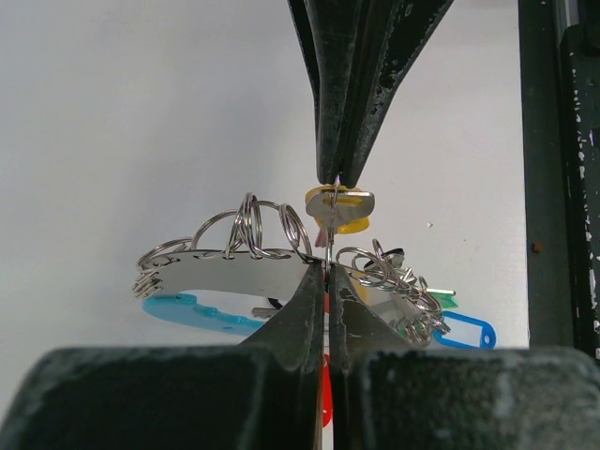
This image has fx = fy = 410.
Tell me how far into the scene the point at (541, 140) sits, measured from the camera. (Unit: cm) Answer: 31.7 cm
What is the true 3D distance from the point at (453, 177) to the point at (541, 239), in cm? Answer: 8.1 cm
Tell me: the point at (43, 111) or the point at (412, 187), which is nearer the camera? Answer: the point at (412, 187)
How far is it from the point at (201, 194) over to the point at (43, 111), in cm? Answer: 23.0 cm
